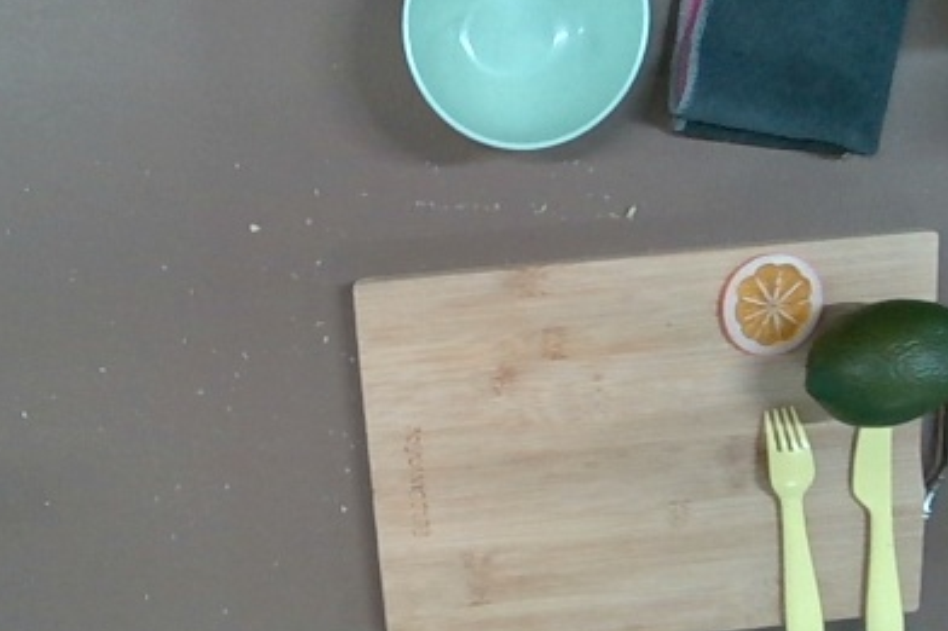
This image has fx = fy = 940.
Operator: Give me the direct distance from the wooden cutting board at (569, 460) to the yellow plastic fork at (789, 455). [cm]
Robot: ~12.5 centimeters
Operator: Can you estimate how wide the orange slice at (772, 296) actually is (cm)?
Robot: ~5.6 centimeters
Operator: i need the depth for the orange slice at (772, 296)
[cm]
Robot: ~52.3 centimeters
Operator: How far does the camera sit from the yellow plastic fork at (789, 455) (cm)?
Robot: ~53.6 centimeters
